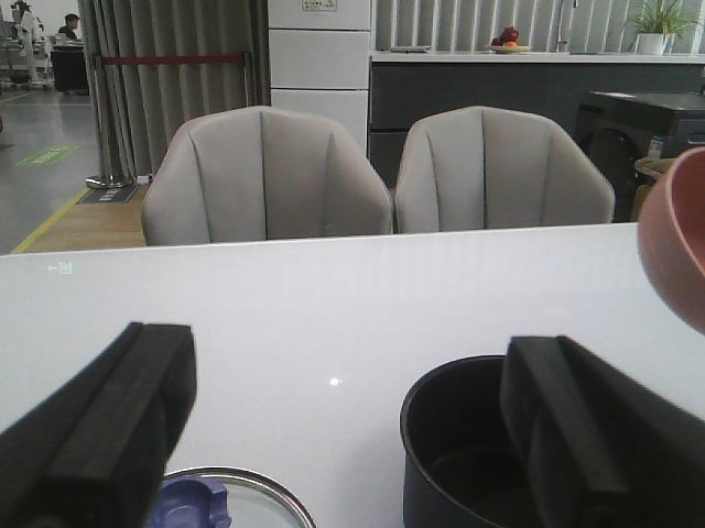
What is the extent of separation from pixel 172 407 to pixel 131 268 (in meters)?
0.738

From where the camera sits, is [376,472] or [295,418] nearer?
[376,472]

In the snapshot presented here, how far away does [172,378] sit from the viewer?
3.48 inches

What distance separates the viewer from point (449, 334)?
624 mm

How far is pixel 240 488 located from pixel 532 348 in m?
0.370

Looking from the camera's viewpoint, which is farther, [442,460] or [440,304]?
[440,304]

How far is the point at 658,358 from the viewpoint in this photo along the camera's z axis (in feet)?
1.923

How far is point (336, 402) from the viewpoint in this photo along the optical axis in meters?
0.507

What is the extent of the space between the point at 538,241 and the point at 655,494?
0.869 meters

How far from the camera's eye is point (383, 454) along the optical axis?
444mm

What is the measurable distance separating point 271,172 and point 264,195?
0.170 ft

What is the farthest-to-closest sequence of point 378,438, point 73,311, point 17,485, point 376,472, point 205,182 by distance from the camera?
1. point 205,182
2. point 73,311
3. point 378,438
4. point 376,472
5. point 17,485

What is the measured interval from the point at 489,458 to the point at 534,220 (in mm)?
864

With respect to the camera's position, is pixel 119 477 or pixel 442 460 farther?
pixel 442 460

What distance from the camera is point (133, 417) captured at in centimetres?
7.6

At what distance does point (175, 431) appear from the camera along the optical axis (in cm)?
9.2

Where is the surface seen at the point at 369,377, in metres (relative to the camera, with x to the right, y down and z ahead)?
(0.016, 0.140, 0.545)

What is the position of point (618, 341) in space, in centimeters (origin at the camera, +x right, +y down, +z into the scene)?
(30.0, 11.6, 61.6)

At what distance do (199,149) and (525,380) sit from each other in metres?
1.062

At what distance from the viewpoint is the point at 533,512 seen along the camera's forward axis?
396mm

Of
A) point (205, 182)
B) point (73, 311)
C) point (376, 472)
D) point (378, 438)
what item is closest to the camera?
point (376, 472)

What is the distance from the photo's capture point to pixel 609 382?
8.7 cm

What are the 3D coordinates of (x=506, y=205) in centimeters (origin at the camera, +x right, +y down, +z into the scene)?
(34.8, -7.8, 123.1)
